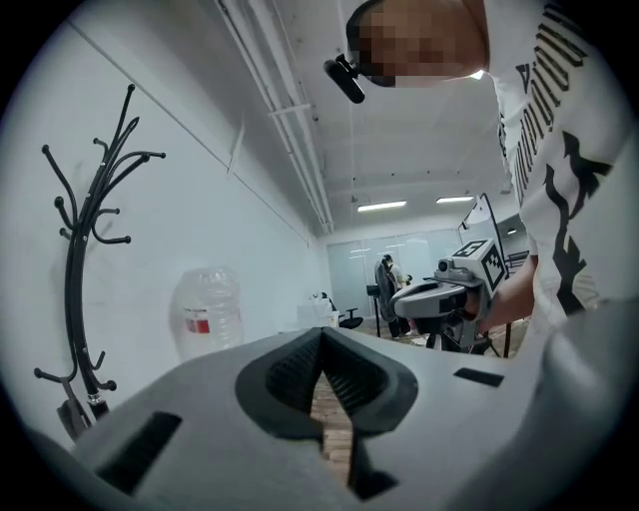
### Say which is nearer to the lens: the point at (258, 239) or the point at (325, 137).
the point at (258, 239)

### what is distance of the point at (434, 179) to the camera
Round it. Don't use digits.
three hundred twenty-six centimetres

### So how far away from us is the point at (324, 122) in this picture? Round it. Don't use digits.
two hundred one centimetres

